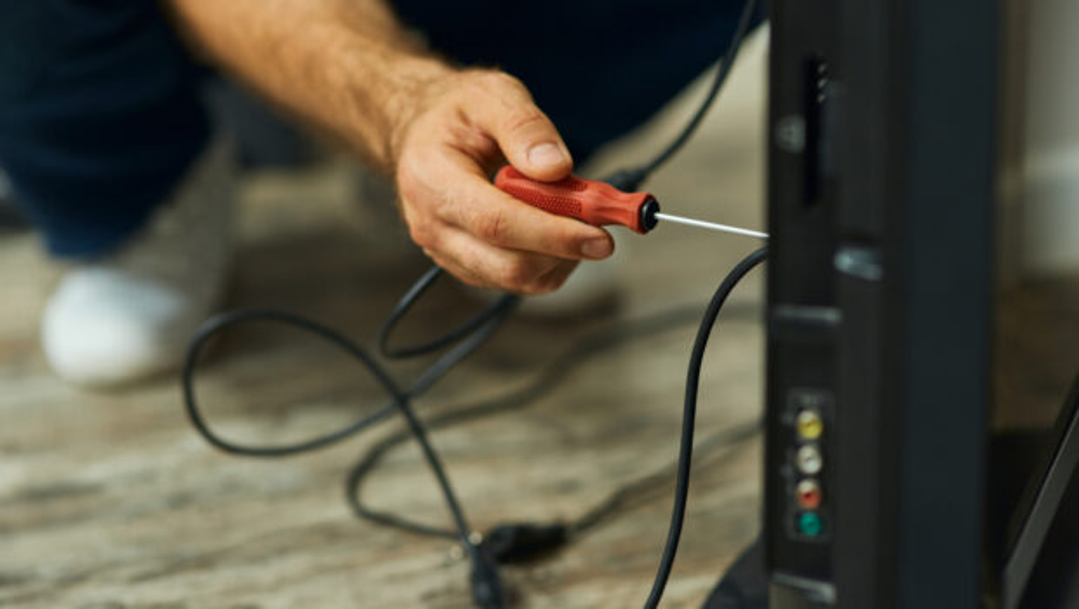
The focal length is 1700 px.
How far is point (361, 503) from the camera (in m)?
0.91
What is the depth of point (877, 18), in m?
0.56
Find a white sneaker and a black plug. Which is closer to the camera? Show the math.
White sneaker: pixel (147, 286), depth ≈ 112.0 cm
Black plug: pixel (522, 542), depth ≈ 83.2 cm
Depths: 83.2 < 112.0
Answer: black plug
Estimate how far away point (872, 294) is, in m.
0.58
